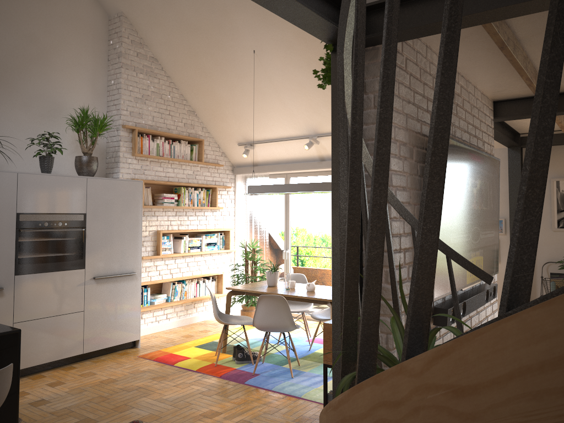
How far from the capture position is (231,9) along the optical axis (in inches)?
223

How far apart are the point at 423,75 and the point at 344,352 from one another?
1.72 metres

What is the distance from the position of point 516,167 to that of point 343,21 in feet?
15.8

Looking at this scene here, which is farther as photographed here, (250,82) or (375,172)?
(250,82)

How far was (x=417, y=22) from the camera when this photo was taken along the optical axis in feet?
6.76

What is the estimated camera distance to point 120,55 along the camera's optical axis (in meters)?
6.33

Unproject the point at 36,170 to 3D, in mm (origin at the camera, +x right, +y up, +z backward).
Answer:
(-2843, 235, -5653)

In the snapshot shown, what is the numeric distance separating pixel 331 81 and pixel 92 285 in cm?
415

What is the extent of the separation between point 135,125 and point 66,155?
96 cm

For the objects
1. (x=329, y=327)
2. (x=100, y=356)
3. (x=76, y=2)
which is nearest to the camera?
(x=329, y=327)

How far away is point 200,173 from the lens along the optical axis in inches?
292

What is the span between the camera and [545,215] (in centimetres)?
543

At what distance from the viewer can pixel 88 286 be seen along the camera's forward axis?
5287 millimetres

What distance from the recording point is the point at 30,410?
3945 mm

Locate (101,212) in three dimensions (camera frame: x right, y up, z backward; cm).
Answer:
(-202, -25, -544)

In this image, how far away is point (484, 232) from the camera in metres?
3.21

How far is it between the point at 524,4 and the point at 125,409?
3932mm

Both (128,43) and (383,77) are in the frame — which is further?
(128,43)

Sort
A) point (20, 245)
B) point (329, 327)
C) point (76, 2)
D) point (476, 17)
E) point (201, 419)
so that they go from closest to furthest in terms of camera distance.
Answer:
1. point (476, 17)
2. point (329, 327)
3. point (201, 419)
4. point (20, 245)
5. point (76, 2)

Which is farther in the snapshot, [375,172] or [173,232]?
[173,232]

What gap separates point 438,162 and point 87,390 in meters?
4.47

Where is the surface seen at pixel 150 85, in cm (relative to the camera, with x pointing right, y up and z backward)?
(-180, 145, -670)

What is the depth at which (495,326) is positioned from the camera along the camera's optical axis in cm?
67
